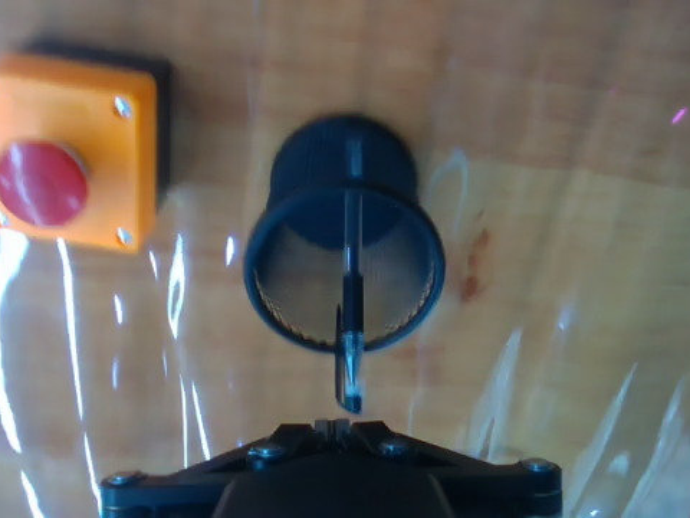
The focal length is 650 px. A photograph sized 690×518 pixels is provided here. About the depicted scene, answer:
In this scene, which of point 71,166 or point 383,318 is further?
point 383,318

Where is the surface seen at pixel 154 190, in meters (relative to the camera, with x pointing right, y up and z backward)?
(-0.093, 0.033, -0.317)

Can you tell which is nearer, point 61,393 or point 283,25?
point 283,25

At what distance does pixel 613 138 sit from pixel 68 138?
26.0 centimetres

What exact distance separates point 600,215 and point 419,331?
126 millimetres

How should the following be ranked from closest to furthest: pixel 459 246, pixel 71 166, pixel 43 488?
pixel 71 166 < pixel 459 246 < pixel 43 488

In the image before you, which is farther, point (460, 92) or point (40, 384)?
point (40, 384)

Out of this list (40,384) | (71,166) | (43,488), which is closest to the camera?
(71,166)

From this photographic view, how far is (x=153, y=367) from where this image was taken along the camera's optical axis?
0.430 metres

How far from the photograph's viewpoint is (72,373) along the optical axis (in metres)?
0.435

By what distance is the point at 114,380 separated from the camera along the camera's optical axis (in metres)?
0.437

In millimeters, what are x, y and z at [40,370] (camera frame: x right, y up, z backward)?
(-202, -74, -434)

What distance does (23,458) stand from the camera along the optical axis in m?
0.482

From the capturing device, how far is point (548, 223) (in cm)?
36.2

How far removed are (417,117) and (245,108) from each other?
0.088 metres

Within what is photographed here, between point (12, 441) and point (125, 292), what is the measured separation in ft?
0.559

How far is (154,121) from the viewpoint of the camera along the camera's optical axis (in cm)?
29.9

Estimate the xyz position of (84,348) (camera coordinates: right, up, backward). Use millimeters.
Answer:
(-169, -58, -423)

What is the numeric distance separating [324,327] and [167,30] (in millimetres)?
159

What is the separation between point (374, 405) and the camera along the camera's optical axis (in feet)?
1.444

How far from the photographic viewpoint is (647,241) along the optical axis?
36.6 centimetres

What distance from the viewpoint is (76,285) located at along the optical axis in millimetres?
396

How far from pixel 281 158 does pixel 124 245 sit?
8.7 centimetres
